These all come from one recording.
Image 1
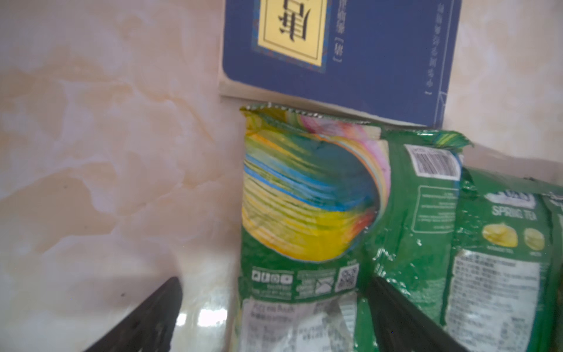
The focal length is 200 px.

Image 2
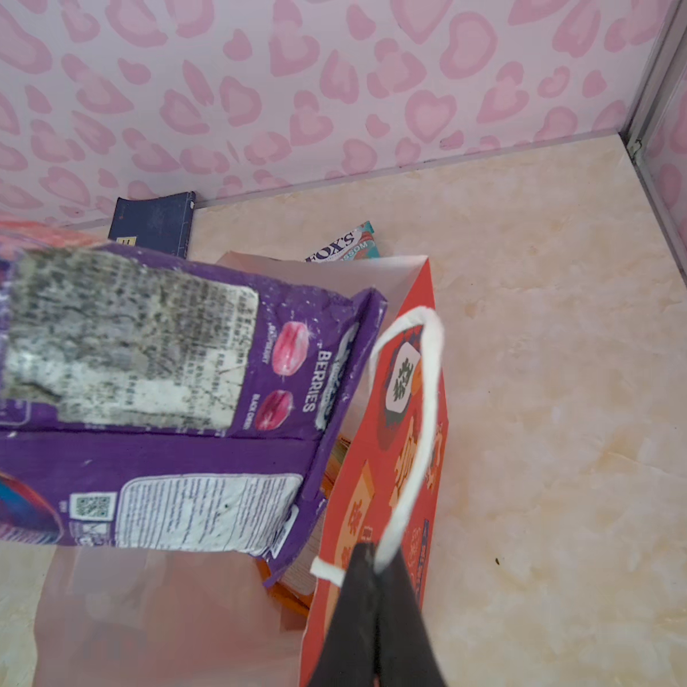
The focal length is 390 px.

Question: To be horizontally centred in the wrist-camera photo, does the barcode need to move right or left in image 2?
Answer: right

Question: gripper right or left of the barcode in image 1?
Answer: left

